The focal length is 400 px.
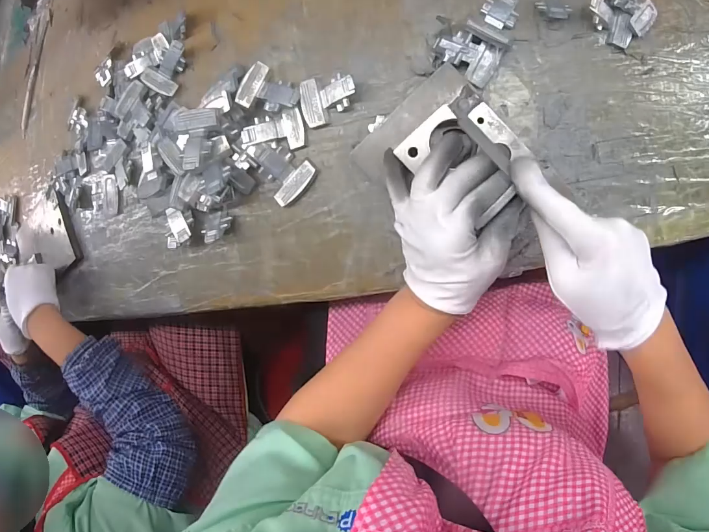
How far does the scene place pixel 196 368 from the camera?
0.634 meters

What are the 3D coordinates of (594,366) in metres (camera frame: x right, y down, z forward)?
(0.262, 0.120, 0.378)

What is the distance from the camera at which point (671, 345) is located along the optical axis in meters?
0.224

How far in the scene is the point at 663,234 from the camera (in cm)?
30.3

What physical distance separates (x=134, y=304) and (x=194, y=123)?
25.4 centimetres

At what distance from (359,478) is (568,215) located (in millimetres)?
222

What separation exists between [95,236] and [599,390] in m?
0.667

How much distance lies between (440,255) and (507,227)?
5.6 cm

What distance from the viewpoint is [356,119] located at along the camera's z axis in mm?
356

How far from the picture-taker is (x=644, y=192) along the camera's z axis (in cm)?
30.1

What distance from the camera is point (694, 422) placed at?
0.230 metres

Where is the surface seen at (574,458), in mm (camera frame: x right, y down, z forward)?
(150, 144, 232)

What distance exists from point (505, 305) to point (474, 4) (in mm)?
324

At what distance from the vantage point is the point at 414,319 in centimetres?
32.3

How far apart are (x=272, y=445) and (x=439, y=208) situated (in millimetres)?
235

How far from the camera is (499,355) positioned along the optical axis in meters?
0.404

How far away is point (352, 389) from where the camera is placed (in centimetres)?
33.6

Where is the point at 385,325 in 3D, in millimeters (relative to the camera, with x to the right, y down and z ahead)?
(25, 50, 335)
